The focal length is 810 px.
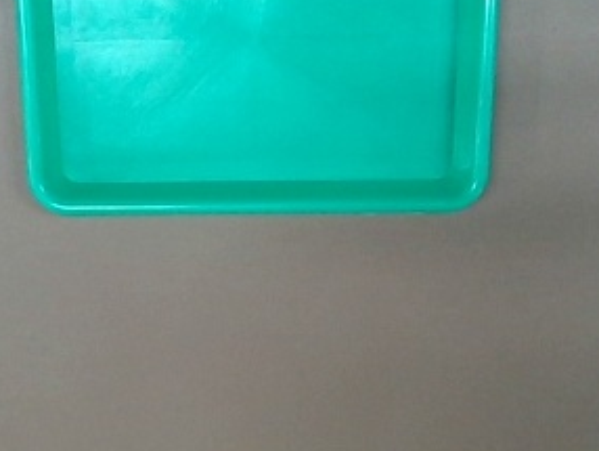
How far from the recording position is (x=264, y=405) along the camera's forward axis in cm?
66.9

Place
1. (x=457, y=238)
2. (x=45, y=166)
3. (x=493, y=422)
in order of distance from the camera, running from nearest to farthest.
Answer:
(x=45, y=166) < (x=457, y=238) < (x=493, y=422)

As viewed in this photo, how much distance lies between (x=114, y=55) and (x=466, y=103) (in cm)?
26.0

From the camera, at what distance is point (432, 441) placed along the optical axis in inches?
27.08

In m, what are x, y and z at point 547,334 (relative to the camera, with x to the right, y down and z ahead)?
(0.198, 0.087, 0.670)

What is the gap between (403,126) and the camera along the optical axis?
0.62m

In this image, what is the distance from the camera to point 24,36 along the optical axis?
56.0 centimetres

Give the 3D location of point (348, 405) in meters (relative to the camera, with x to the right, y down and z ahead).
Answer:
(0.039, 0.147, 0.674)

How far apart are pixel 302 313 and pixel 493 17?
0.865 ft

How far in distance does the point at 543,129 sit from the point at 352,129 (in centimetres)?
14.4

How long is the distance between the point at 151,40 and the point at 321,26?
0.12m

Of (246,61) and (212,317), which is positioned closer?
(246,61)

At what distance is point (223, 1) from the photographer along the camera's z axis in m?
0.58

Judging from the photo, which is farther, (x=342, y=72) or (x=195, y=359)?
(x=195, y=359)

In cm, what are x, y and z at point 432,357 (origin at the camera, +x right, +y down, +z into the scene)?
(10.6, 10.6, 66.8)

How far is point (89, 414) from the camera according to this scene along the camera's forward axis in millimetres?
660

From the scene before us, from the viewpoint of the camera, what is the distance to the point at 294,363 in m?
0.66

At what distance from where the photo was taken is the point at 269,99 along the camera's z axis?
1.982 feet

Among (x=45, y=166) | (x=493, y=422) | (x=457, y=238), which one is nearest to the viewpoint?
(x=45, y=166)

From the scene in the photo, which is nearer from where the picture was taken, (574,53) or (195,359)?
(574,53)

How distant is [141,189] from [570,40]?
1.105 feet

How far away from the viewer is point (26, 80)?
22.33 inches

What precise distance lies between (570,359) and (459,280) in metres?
0.12
